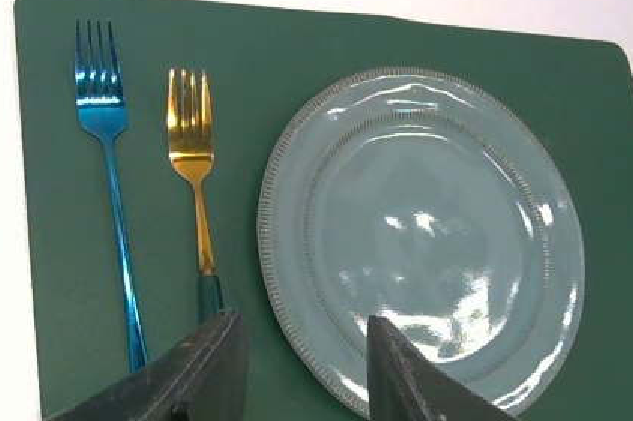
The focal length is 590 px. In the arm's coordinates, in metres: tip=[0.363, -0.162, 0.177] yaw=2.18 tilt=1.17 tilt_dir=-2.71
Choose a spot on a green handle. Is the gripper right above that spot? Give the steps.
Green handle: pixel (210, 283)
Where the gripper would land: (192, 362)
Gap right in the picture ≈ 0.005 m
Gap up in the picture ≈ 0.040 m
Picture right, in the arm's axes = (cos(yaw), sin(yaw)) = (cos(2.18), sin(2.18)) = (-0.572, 0.820)
Picture up, in the arm's axes = (-sin(yaw), cos(yaw)) = (-0.820, -0.572)
Move = gap right * picture right + gap up * picture up = 0.005 * (-0.572, 0.820) + 0.040 * (-0.820, -0.572) = (-0.036, -0.019) m
New position = tip + move = (0.363, -0.162) + (-0.036, -0.019) = (0.327, -0.181) m
Distance to move = sqrt((-0.036)^2 + (-0.019)^2) = 0.041 m
Lined up (within 0.02 m)? 0.041 >= 0.02, so no
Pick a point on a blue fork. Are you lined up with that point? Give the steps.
Blue fork: pixel (99, 96)
Where the gripper would land: (192, 362)
Gap right in the picture ≈ -0.058 m
Gap up in the picture ≈ 0.132 m
Picture right, in the arm's axes = (cos(yaw), sin(yaw)) = (cos(2.18), sin(2.18)) = (-0.572, 0.820)
Picture up, in the arm's axes = (-sin(yaw), cos(yaw)) = (-0.820, -0.572)
Move = gap right * picture right + gap up * picture up = -0.058 * (-0.572, 0.820) + 0.132 * (-0.820, -0.572) = (-0.075, -0.123) m
New position = tip + move = (0.363, -0.162) + (-0.075, -0.123) = (0.288, -0.285) m
Distance to move = sqrt((-0.075)^2 + (-0.123)^2) = 0.144 m
Lined up (within 0.02 m)? 0.144 >= 0.02, so no
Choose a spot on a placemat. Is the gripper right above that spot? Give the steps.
Placemat: pixel (630, 376)
Where the gripper would land: (192, 362)
Gap right in the picture ≈ 0.305 m
Gap up in the picture ≈ 0.000 m
Picture right, in the arm's axes = (cos(yaw), sin(yaw)) = (cos(2.18), sin(2.18)) = (-0.572, 0.820)
Picture up, in the arm's axes = (-sin(yaw), cos(yaw)) = (-0.820, -0.572)
Move = gap right * picture right + gap up * picture up = 0.305 * (-0.572, 0.820) + 0.000 * (-0.820, -0.572) = (-0.174, 0.250) m
New position = tip + move = (0.363, -0.162) + (-0.174, 0.250) = (0.189, 0.088) m
Distance to move = sqrt((-0.174)^2 + 0.250^2) = 0.305 m
Lined up (within 0.02 m)? 0.305 >= 0.02, so no
